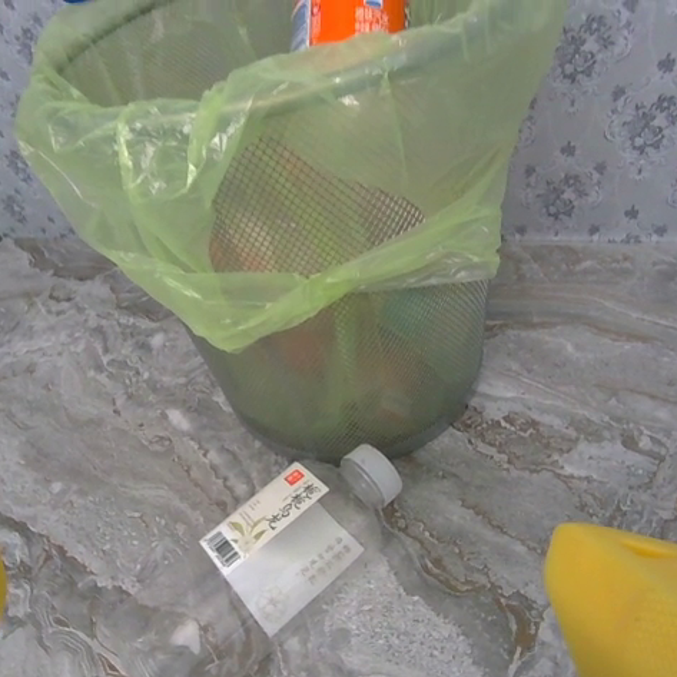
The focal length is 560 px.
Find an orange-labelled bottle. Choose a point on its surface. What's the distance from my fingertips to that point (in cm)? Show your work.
Where the fingertips would meet: pixel (274, 555), depth: about 9.3 cm
Orange-labelled bottle: pixel (321, 22), depth: about 29.7 cm
Forward = object depth - fingertip depth = 29.7 - 9.3 = 20.4 cm
Right of the fingertips: about 2.7 cm
Down from the fingertips: about -20.8 cm
Distance = sqrt(forward^2 + right^2 + down^2) = sqrt(20.4^2 + 2.7^2 + (-20.8)^2) = 29.3 cm
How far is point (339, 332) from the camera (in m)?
0.306
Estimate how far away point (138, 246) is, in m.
0.235
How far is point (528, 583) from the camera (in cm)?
32.3
